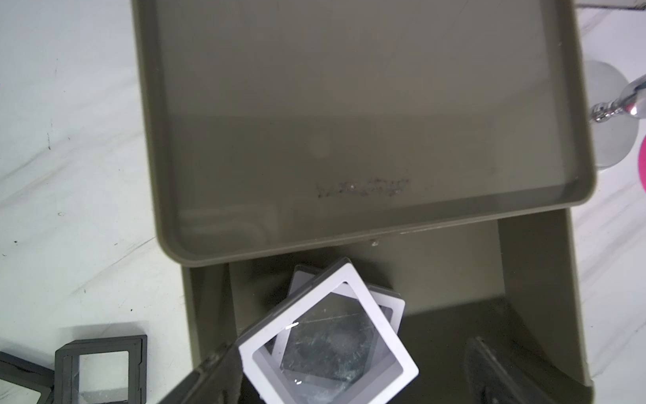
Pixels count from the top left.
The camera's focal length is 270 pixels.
camera to the surface at 152,48 distance pls
Answer in centimetres. Use a full sentence.
Answer:
In camera coordinates, the surface at 152,48 has a depth of 10.3 centimetres.
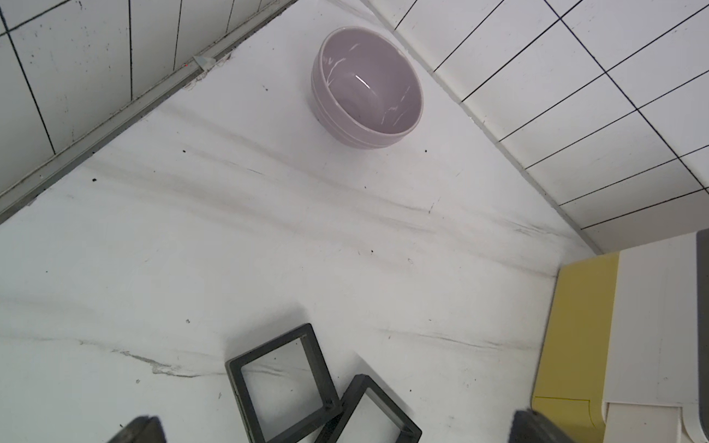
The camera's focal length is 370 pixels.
camera to the surface at 451,276 distance pls
Answer in centimetres. Use a full sentence.
Answer:
In camera coordinates, the surface at 451,276 has a depth of 40.9 centimetres.
